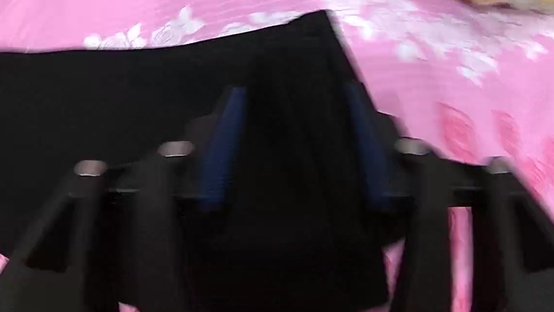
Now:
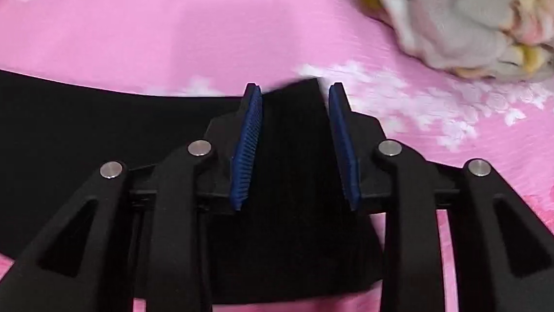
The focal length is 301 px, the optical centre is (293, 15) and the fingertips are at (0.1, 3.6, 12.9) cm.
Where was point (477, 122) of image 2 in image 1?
[497, 55]
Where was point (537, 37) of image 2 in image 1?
out of view
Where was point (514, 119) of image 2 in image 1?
[535, 53]
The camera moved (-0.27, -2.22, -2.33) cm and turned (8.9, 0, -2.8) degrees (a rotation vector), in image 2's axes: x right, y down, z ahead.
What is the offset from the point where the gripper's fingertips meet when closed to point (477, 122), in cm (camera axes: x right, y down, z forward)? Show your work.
Match in image 1: (497, 55)
Lens distortion: too large to triangulate
Depth by eye: about 18.9 cm
Right of the camera: about 14.2 cm
Down from the camera: about 8.2 cm
Offset = (right, down, depth) - fingertips = (14.2, 8.2, 18.9) - (0.1, 3.6, 12.9) = (14.1, 4.6, 6.0) cm
Would closing now pinch that exact spot? no
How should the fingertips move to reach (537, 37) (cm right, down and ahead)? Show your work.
Match in image 1: out of view, so can't triangulate
Depth by eye: about 18.5 cm
Right of the camera: about 19.9 cm
Down from the camera: about 1.8 cm
Offset = (right, down, depth) - fingertips = (19.9, 1.8, 18.5) - (0.1, 3.6, 12.9) = (19.8, -1.8, 5.6) cm
Would closing now pinch that exact spot? no
